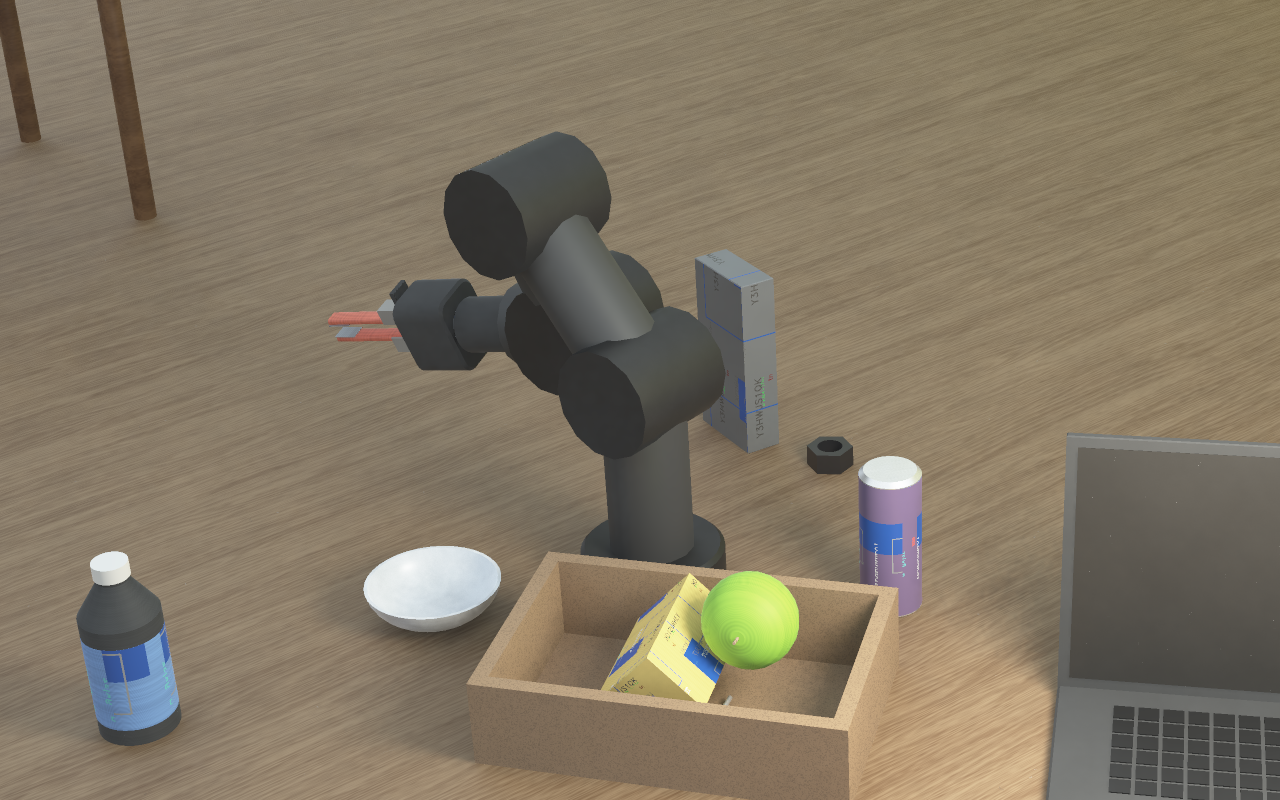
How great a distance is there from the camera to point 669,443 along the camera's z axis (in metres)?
1.899

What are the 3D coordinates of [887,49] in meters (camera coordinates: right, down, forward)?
(0.357, -0.506, 3.236)

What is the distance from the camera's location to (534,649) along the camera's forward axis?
6.045 feet

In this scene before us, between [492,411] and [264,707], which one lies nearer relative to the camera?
[264,707]

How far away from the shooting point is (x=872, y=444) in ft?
7.180

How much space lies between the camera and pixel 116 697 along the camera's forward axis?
179.1 cm

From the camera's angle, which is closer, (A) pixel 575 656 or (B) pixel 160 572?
(A) pixel 575 656

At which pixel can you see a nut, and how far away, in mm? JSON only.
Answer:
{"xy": [830, 455], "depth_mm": 2132}

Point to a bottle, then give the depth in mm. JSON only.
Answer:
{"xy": [127, 656], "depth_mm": 1775}

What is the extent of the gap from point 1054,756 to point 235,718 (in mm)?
661

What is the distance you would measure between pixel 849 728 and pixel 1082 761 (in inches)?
7.51

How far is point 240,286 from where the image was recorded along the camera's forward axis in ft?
8.592

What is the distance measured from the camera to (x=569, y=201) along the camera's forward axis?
1.883 metres

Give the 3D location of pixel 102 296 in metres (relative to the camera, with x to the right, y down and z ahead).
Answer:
(-0.628, -0.121, 2.617)

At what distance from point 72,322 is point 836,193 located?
0.929 m

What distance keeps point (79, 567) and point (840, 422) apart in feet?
2.453

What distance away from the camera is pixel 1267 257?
2522 millimetres

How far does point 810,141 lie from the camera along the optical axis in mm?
2927

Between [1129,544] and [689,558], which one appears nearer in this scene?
[1129,544]
